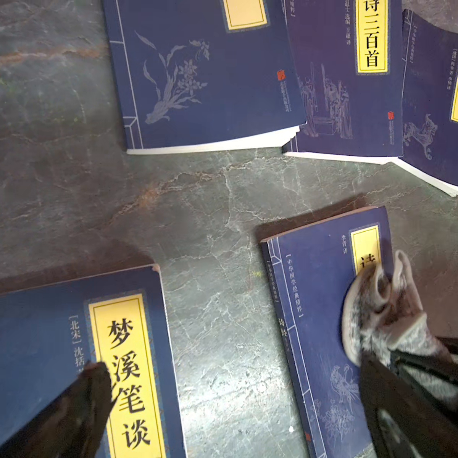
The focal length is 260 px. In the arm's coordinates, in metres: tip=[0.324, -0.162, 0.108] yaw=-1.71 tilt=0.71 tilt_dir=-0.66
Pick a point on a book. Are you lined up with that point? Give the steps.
Book: at (209, 91)
Going straight down, the gripper lands at: (182, 320)
Offset right in the image ≈ 0.012 m
Offset up in the image ≈ 0.154 m
Image right, in the arm's axes = (cos(yaw), sin(yaw)) = (cos(-1.71), sin(-1.71)) = (-0.139, -0.990)
Image up, in the arm's axes = (-sin(yaw), cos(yaw)) = (0.990, -0.139)
Move = offset right × image right + offset up × image up = 0.012 × (-0.139, -0.990) + 0.154 × (0.990, -0.139) = (0.151, -0.033) m
New position = tip + move = (0.324, -0.162) + (0.151, -0.033) = (0.475, -0.195) m
Distance to move = √(0.151² + (-0.033)²) = 0.155 m
Lined up (within 0.02 m)? 0.155 ≥ 0.02, so no
